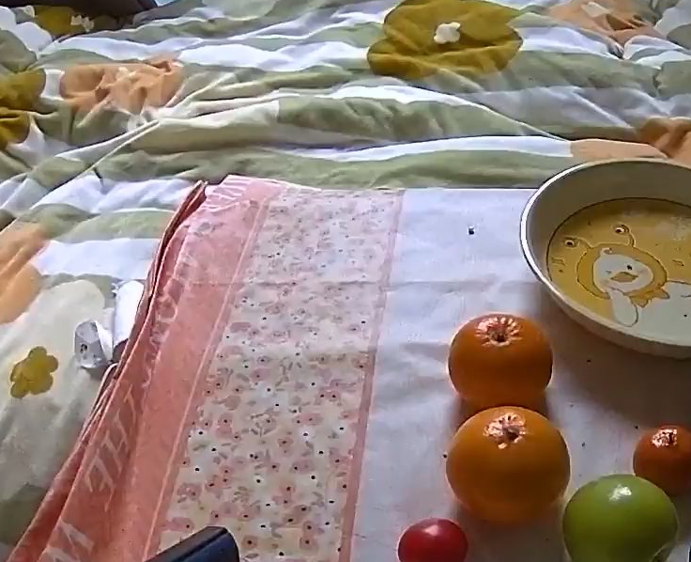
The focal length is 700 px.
In terms of distance from the camera, by what margin does the spot at (x=389, y=39) exceed the spot at (x=537, y=201)? Report lengths in cm.
67.9cm
In terms of distance from the camera, by what margin does the spot at (x=38, y=13) exceed the spot at (x=629, y=480)? Report lengths in cm.
113.4cm
In terms of distance from the camera, by what margin does the spot at (x=461, y=64) exceed the spot at (x=630, y=448)? Report lengths in cm.
69.9cm
The spot at (x=38, y=13) from the spot at (x=461, y=64), distance? Report lengths in cm.
101.3cm
